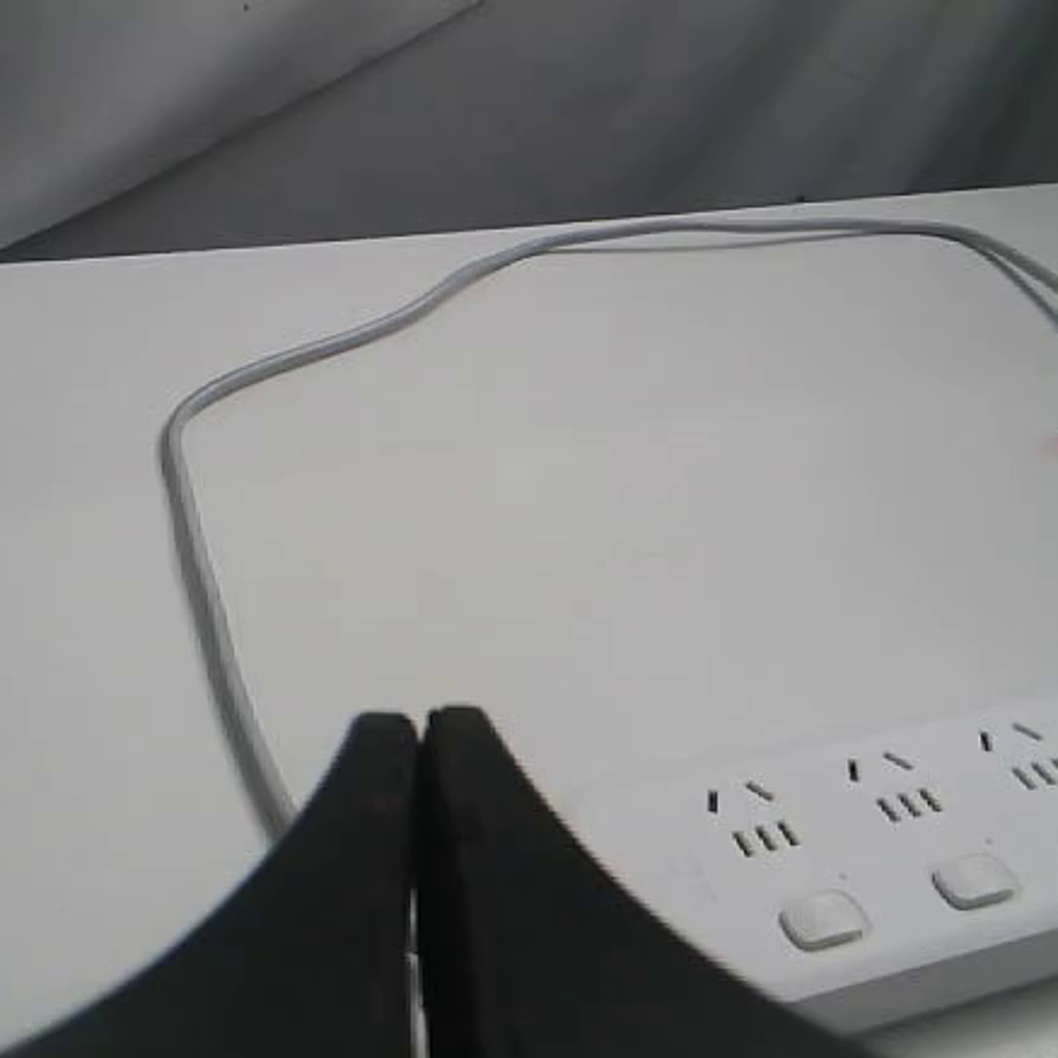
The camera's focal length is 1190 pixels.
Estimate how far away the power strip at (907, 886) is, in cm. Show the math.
Physical size ≈ 7.1 cm
Edges: (877, 736), (932, 1008)
Size in the image = √((932 − 877)² + (1008 − 736)²) = 278 px
Depth = focal length × physical size / size in the image = 1190 × 7.1 / 278 = 30.4 cm
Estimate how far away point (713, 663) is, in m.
0.382
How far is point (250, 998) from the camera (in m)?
0.067
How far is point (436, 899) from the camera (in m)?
0.100
